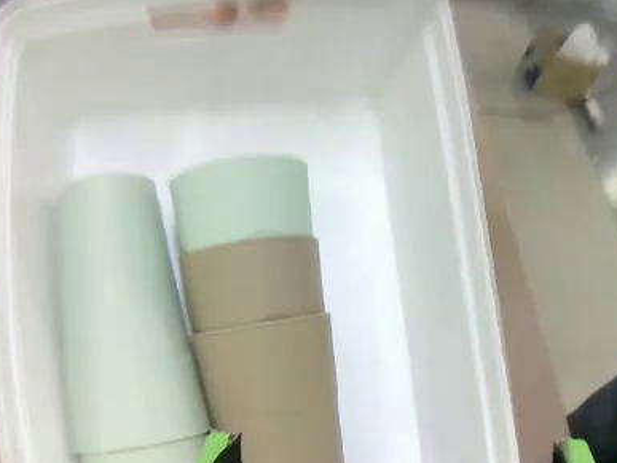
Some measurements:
Point to any cups.
x=255, y=382
What's the depth of the surface at x=609, y=321 in this frame, in millimetres? Number only.
1491
The surface at x=533, y=372 or the surface at x=549, y=302: which one is farther away from the camera?
surface at x=549, y=302
